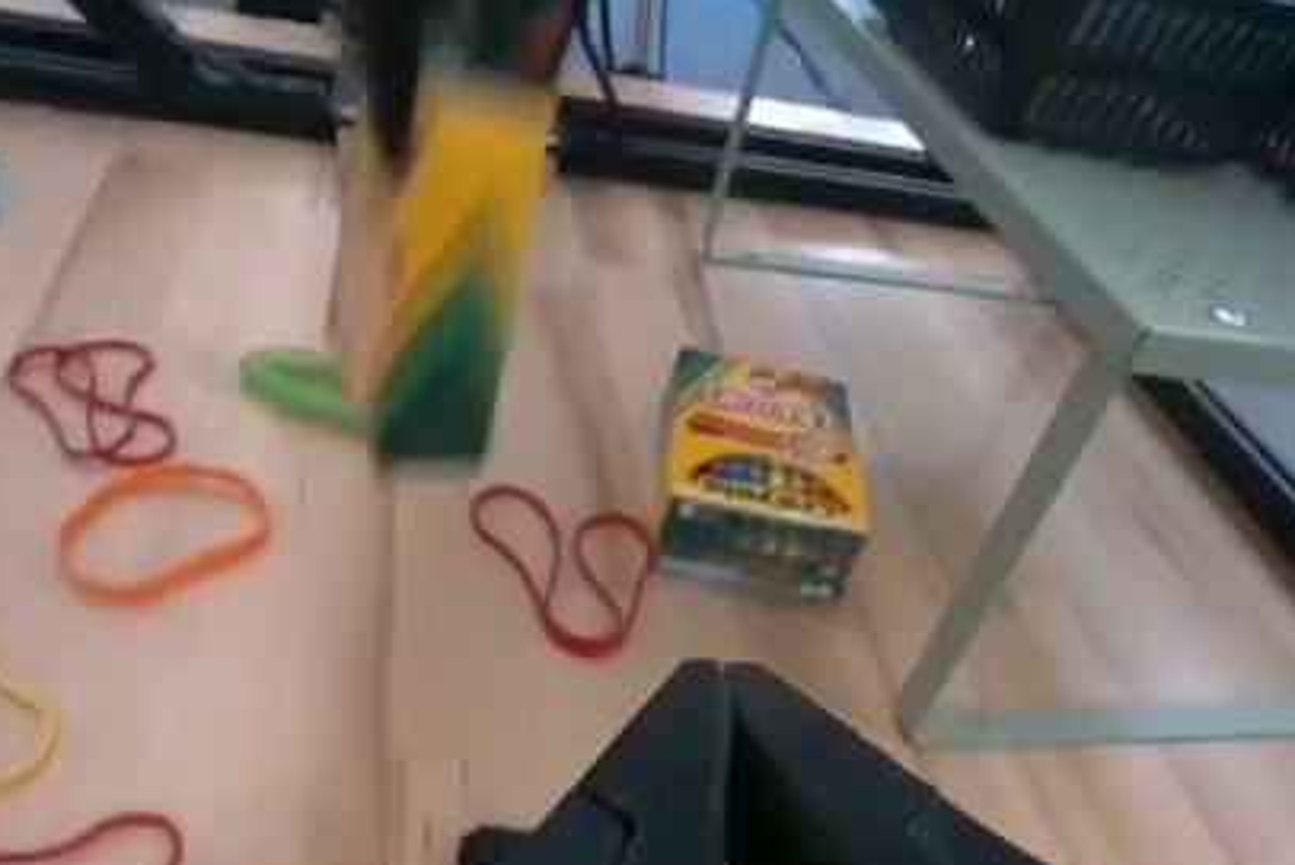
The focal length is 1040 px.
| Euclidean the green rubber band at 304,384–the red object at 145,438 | 61 mm |
